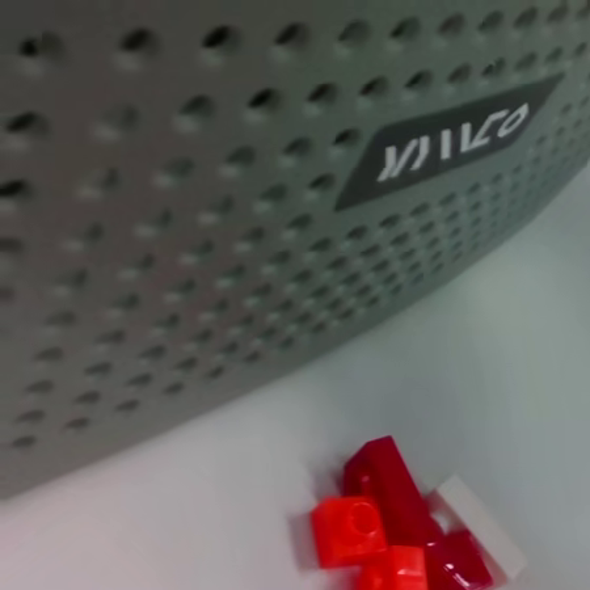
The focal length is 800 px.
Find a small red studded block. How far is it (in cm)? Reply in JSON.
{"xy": [348, 527], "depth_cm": 20.1}
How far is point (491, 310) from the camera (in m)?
0.29
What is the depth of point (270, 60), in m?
0.10
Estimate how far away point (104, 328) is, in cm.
12.7
